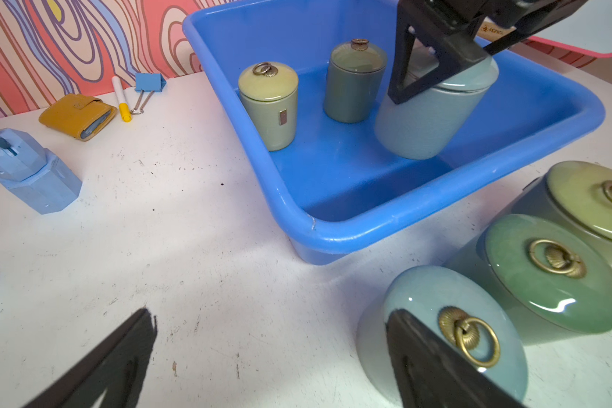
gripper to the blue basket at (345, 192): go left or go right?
Right, I think.
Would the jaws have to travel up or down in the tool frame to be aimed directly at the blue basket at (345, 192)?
In gripper coordinates, the vertical direction toward the blue basket at (345, 192) is down.
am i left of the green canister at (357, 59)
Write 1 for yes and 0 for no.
1
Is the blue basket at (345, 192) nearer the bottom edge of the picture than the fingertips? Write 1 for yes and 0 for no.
0.
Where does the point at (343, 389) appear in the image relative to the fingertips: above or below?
The point at (343, 389) appears below the fingertips in the image.
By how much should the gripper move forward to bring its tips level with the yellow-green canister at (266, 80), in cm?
The yellow-green canister at (266, 80) is 26.3cm ahead.
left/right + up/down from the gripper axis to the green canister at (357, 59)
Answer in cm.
It's 12.1cm to the right and 7.7cm up in the gripper's frame.
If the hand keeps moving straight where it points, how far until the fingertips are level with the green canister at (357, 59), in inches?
The green canister at (357, 59) is 12.2in ahead.
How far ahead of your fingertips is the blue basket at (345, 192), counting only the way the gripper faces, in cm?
21.7cm from the fingertips.
